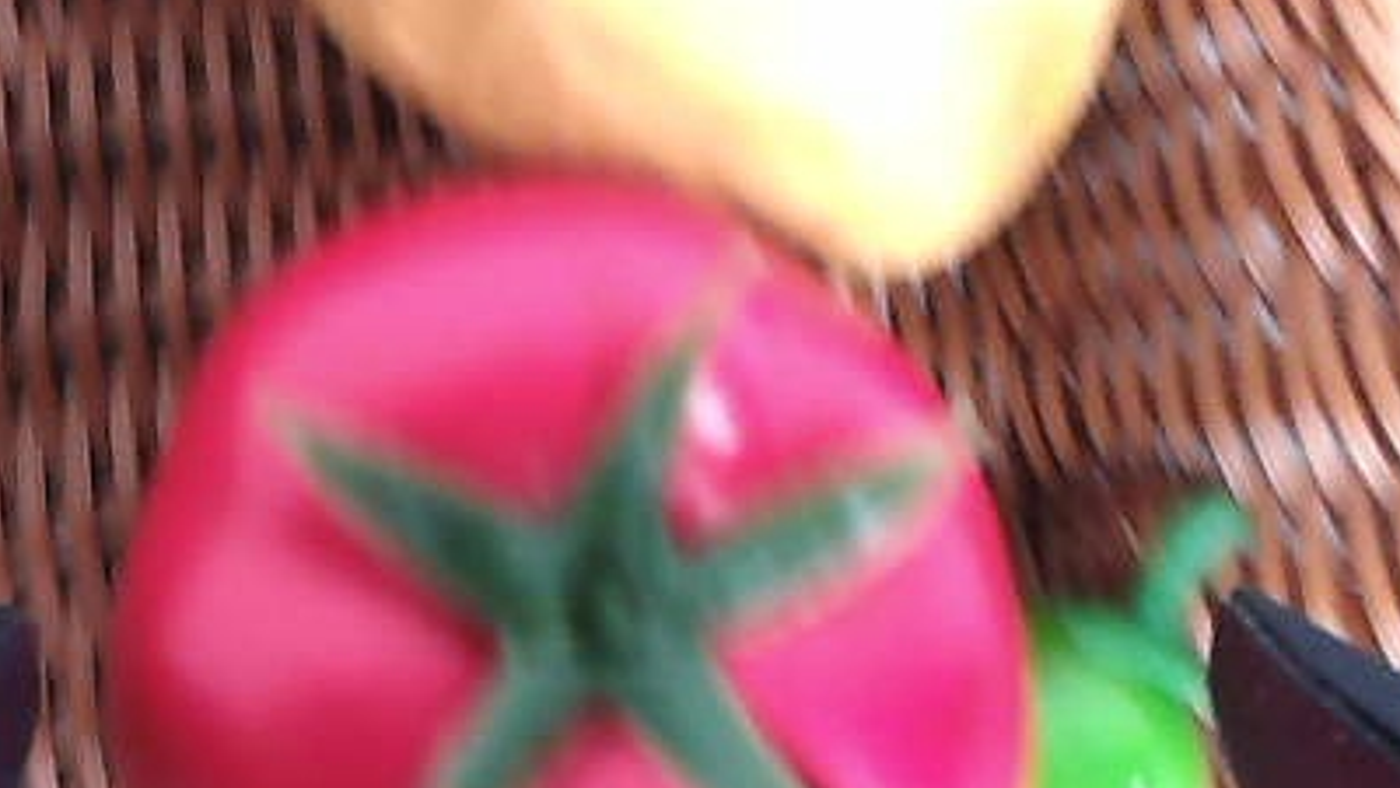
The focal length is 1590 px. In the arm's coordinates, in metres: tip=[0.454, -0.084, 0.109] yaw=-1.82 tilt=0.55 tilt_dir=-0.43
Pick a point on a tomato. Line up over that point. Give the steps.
Tomato: pixel (572, 653)
Where the gripper would land: (644, 643)
Error right in the picture ≈ -0.005 m
Error up in the picture ≈ 0.000 m
Picture right, in the arm's axes = (cos(yaw), sin(yaw)) = (cos(-1.82), sin(-1.82)) = (-0.247, -0.969)
Picture up, in the arm's axes = (-sin(yaw), cos(yaw)) = (0.969, -0.247)
Move = error right × picture right + error up × picture up = -0.005 × (-0.247, -0.969) + 0.000 × (0.969, -0.247) = (0.001, 0.005) m
Target = tip + move = (0.454, -0.084) + (0.001, 0.005) = (0.455, -0.079) m
Length of the move = √(0.001² + 0.005²) = 0.005 m
Already lined up (within 0.02 m)? 0.005 < 0.02, so yes
